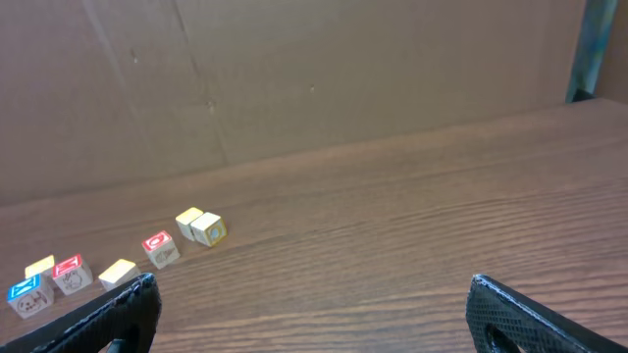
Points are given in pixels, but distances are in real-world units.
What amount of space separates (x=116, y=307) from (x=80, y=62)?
63.3 centimetres

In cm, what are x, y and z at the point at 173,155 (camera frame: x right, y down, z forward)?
(-27.4, -3.9, 63.1)

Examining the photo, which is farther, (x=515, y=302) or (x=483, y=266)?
(x=483, y=266)

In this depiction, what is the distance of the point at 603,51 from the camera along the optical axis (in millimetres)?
569

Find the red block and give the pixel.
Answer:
(160,247)

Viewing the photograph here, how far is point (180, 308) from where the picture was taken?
0.334m

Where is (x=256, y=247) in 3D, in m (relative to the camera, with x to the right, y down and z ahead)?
(-0.068, 0.091, 0.398)

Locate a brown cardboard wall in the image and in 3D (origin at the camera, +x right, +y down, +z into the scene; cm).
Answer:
(314, 78), at (0.6, -17.3, 57.2)

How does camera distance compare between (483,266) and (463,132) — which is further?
(463,132)

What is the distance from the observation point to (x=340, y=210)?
17.16 inches

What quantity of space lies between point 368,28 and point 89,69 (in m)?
0.490

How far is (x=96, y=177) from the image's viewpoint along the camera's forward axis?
0.652 m

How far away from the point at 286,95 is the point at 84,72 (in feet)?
1.167

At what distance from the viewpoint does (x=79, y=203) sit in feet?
1.997

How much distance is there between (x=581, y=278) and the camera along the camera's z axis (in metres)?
0.278

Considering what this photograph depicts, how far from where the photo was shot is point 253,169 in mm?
604

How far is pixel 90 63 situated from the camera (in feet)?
1.800

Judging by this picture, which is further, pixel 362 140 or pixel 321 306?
pixel 362 140

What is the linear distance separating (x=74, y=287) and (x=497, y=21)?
74.4 cm
